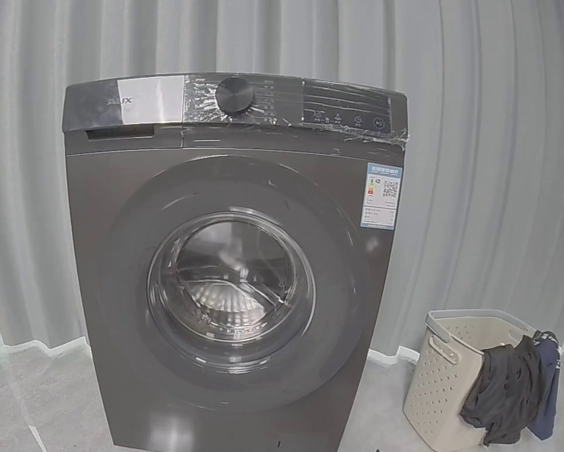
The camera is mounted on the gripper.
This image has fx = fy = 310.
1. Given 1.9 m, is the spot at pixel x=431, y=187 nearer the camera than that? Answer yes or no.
yes
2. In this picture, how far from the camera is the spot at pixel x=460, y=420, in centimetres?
The camera is 64.7 cm from the spot at pixel x=460, y=420.
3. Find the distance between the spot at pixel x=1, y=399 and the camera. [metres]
It's about 0.610 m away.
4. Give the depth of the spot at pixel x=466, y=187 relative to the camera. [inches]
Around 43.7 in.
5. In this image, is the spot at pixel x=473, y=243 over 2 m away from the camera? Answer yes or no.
no
